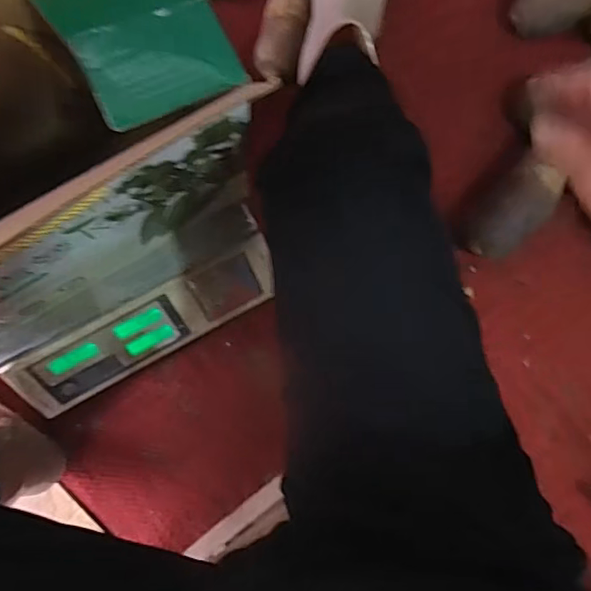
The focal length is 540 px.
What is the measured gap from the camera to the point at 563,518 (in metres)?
0.730

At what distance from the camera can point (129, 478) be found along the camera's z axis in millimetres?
680

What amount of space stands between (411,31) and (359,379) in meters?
0.619

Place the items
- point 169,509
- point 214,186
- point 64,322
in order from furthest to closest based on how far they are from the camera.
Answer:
point 169,509 → point 64,322 → point 214,186

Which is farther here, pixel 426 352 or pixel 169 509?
pixel 169 509

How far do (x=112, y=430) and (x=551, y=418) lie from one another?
581 millimetres

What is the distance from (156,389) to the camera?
0.686m

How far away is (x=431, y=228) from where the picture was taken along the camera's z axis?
1.214ft

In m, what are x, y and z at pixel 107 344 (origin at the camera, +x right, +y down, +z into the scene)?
(-0.224, 0.058, 0.640)

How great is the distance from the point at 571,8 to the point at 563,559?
68.5 centimetres

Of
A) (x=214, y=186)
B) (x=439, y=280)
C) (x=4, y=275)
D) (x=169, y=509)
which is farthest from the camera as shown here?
(x=169, y=509)

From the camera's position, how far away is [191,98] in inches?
13.36

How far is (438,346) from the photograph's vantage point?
375mm

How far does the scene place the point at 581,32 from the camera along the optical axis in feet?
2.511

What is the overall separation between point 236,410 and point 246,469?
0.075m

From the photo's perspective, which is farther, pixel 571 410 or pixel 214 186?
pixel 571 410

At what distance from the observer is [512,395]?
0.742 m

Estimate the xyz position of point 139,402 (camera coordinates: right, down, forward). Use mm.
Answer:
(-198, 136, 684)

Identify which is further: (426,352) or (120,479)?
(120,479)

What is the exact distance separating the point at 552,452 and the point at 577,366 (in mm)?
120

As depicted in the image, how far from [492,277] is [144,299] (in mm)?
460

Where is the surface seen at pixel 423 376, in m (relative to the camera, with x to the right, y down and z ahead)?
(0.089, 0.057, 0.380)

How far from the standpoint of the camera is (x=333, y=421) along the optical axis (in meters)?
0.413
